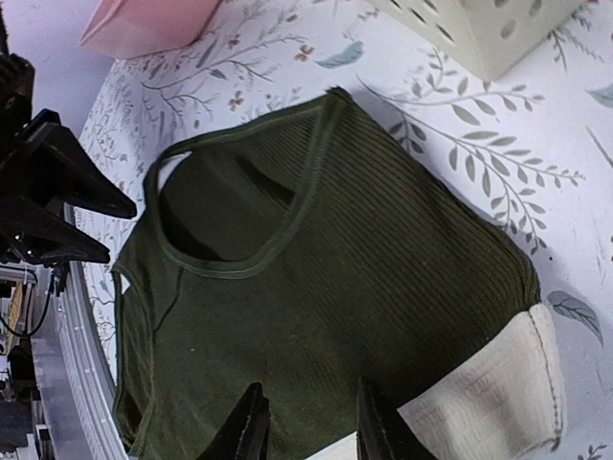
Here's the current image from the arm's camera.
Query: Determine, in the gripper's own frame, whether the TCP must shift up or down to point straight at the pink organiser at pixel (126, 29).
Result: up
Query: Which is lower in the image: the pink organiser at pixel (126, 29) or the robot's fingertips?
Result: the robot's fingertips
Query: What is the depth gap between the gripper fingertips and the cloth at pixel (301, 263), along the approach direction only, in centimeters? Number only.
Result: 5
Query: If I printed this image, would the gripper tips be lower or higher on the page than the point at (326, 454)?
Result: higher
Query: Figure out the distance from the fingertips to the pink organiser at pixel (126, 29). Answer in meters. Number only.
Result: 0.32
